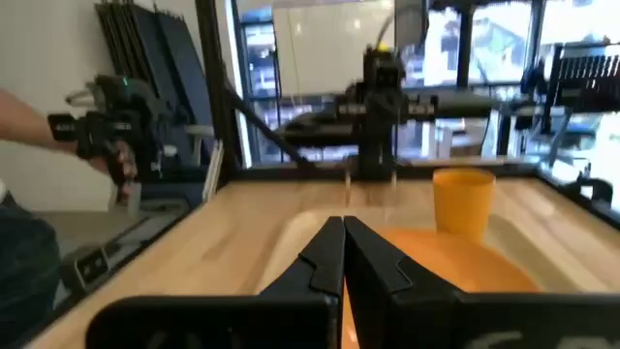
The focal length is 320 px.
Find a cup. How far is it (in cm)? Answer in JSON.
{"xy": [452, 213], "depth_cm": 41.5}
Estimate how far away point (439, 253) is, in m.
0.411
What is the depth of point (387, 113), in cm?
52.7
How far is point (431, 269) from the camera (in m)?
0.395
